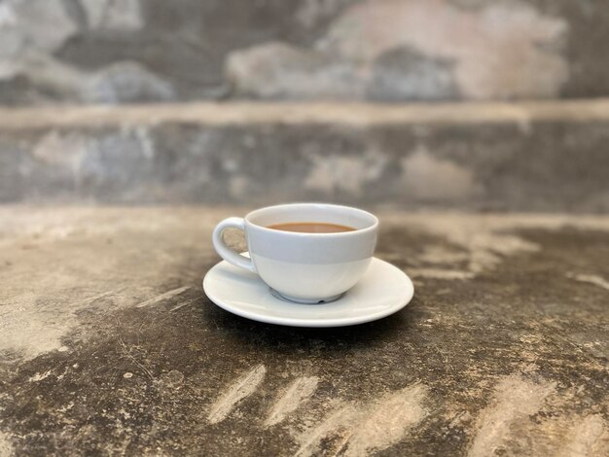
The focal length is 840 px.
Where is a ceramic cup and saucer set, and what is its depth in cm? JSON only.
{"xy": [306, 267], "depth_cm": 58.9}
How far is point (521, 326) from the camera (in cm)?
62.3
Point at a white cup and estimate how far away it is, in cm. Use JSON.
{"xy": [304, 250], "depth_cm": 58.5}
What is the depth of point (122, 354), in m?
0.571
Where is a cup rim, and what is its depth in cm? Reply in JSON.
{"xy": [310, 233], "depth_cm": 58.6}
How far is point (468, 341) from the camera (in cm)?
59.5
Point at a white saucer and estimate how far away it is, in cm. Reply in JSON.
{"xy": [340, 312], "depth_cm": 59.2}
